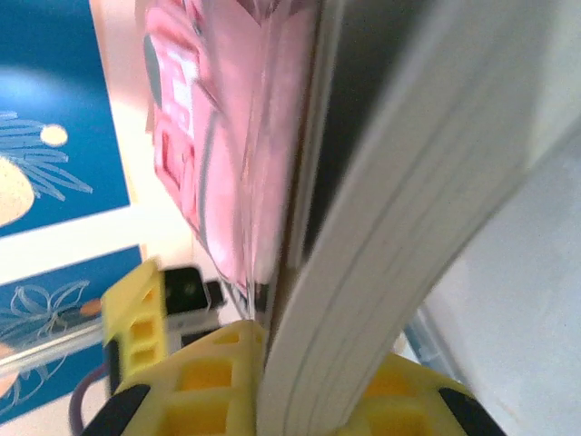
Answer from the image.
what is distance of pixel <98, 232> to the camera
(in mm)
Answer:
721 millimeters or so.
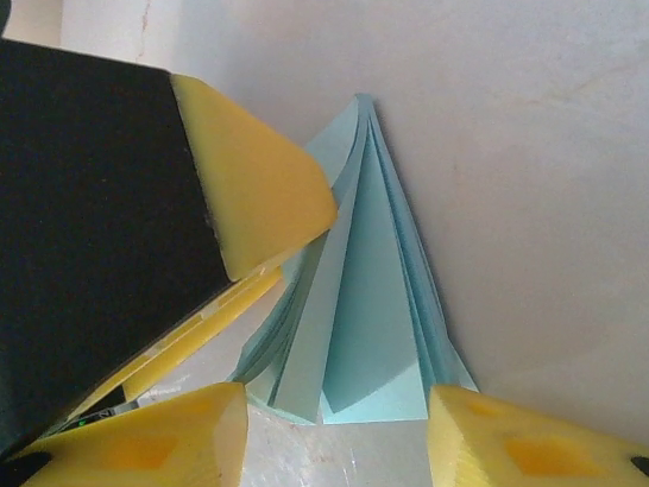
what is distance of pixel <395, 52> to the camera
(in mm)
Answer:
110 millimeters or so.
